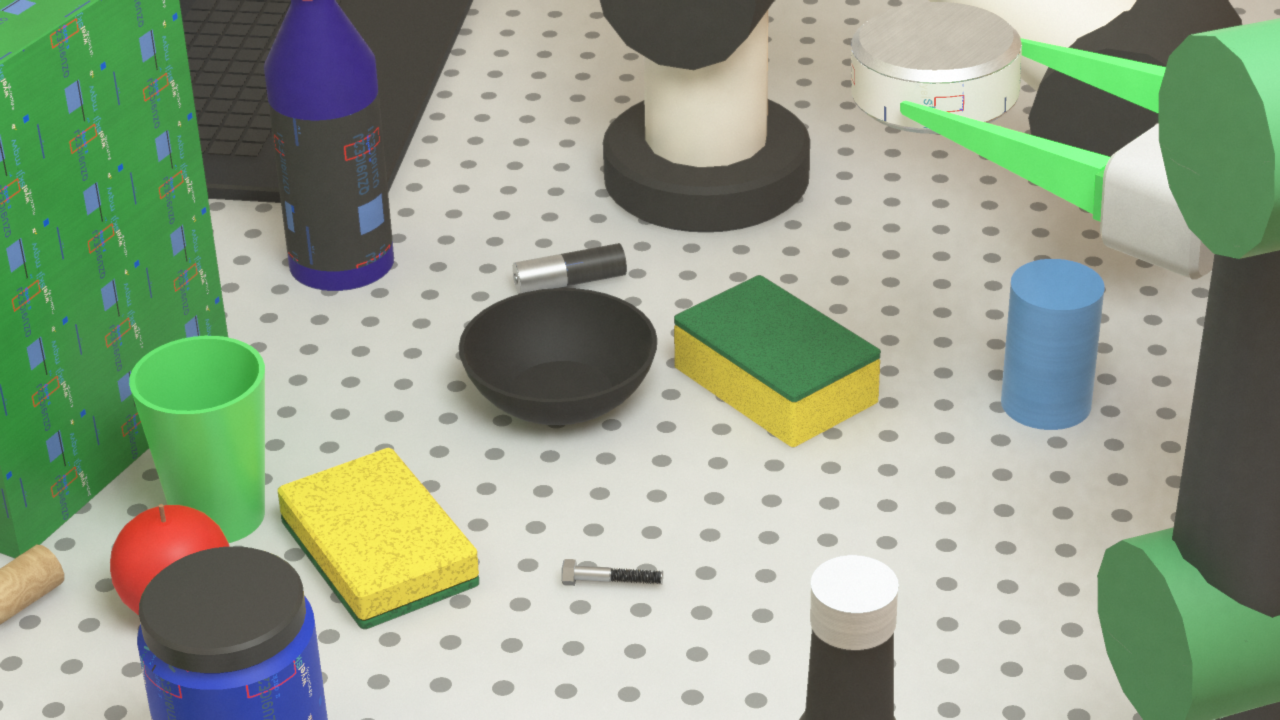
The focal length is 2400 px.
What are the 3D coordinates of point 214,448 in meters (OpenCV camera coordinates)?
(-0.226, 0.047, 1.274)

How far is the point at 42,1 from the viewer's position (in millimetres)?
1245

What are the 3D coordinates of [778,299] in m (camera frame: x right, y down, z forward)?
(0.083, -0.036, 1.437)

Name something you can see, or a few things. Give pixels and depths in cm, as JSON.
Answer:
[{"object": "cup", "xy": [209, 441], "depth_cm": 127.0}, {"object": "cylinder", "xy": [1051, 343], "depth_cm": 135.6}]

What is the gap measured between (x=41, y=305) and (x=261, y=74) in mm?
501

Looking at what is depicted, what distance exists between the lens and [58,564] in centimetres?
128.0

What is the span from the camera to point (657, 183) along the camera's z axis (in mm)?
1560

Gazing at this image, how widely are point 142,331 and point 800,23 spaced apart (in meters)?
0.65

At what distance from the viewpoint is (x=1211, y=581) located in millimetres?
989

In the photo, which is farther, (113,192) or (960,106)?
(113,192)

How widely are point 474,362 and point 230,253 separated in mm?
237

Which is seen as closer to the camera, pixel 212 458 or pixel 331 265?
pixel 212 458

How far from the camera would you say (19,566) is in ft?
4.17

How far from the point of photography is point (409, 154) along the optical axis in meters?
1.66

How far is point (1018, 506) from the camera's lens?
133.4 centimetres

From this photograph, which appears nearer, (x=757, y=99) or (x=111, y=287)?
(x=111, y=287)

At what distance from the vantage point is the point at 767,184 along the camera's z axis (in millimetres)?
1561

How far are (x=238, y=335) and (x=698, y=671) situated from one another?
1.370 ft
